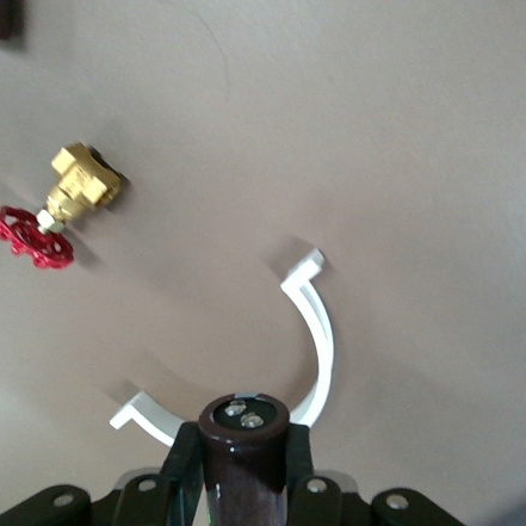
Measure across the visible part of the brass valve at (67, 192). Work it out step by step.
Actual size ≈ 5.4 cm
Endpoints: (38, 222), (101, 159)
Apparent size = √((101 − 38)² + (222 − 159)²) = 89 px
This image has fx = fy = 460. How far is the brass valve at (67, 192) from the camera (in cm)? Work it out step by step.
Depth = focal length × actual size / apparent size = 460 × 5.4 / 89 = 27.9 cm
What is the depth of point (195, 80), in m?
0.27
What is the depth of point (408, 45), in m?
0.24
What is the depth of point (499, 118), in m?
0.24
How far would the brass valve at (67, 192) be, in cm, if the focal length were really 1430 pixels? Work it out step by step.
Depth = focal length × actual size / apparent size = 1430 × 5.4 / 89 = 86.8 cm
